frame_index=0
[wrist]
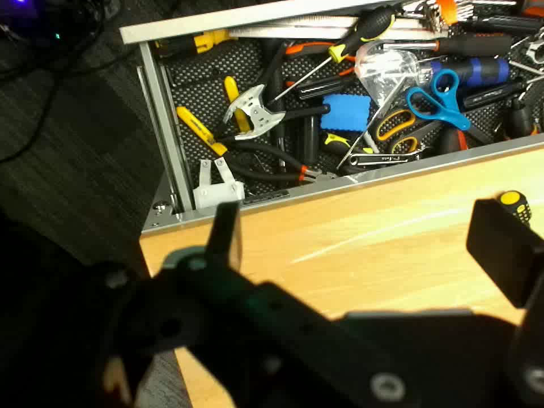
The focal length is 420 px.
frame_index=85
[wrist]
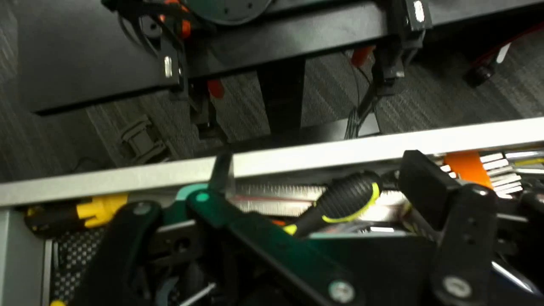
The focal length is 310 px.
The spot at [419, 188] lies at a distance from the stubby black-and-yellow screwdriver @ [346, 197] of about 5.9 inches.
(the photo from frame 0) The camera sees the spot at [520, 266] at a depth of 4.7 inches.
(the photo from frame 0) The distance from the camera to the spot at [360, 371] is 2.7 inches.
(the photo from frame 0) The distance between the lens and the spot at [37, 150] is 47.8 inches.
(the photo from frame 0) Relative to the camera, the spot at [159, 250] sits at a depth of 20.5 inches.
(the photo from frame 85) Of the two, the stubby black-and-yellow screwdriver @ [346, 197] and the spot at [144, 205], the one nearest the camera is the spot at [144, 205].
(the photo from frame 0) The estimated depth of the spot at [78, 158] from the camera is 48.4 inches.
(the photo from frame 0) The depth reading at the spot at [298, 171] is 24.6 inches.
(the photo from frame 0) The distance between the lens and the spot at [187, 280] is 4.2 inches.
